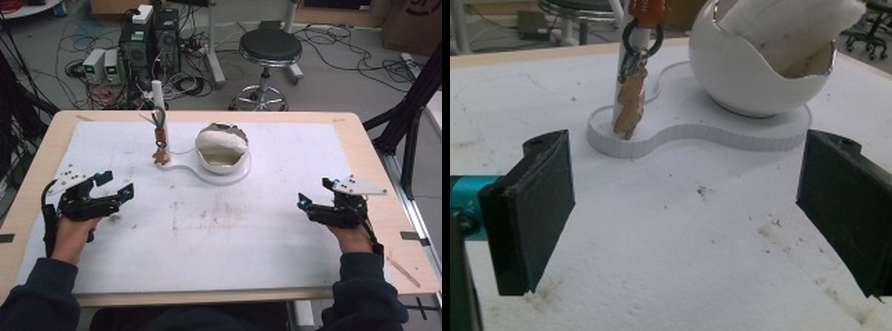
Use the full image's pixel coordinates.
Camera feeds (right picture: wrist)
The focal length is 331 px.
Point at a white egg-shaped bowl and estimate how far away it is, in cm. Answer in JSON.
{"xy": [749, 63], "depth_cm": 26.4}
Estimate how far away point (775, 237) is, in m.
0.217
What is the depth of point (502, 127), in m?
0.260
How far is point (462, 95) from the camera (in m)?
0.287
